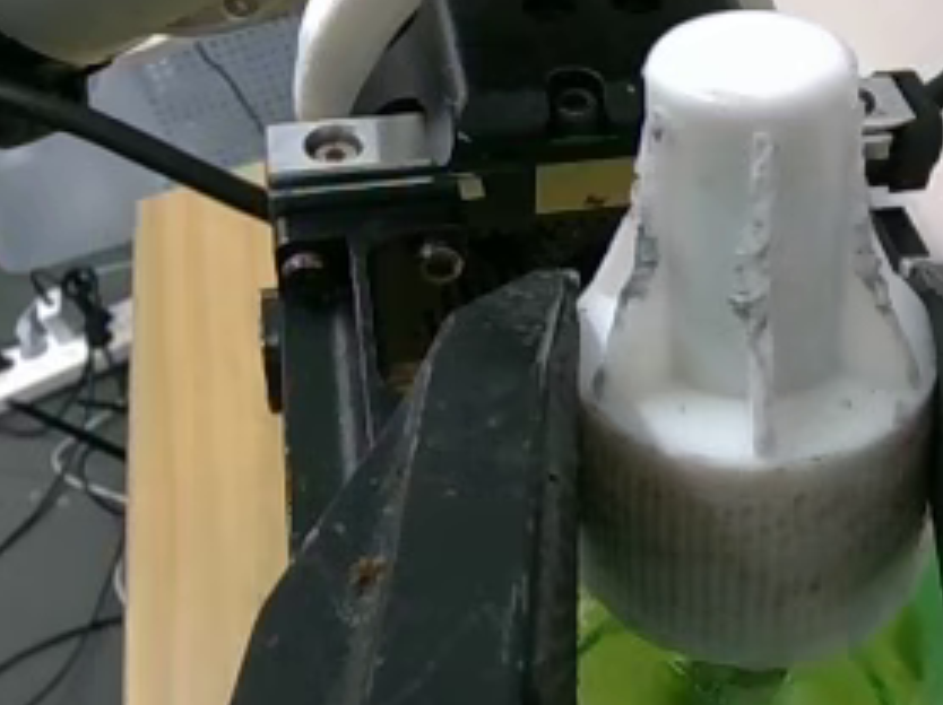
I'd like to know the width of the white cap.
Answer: 0.024 m
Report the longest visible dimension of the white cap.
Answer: 0.045 m
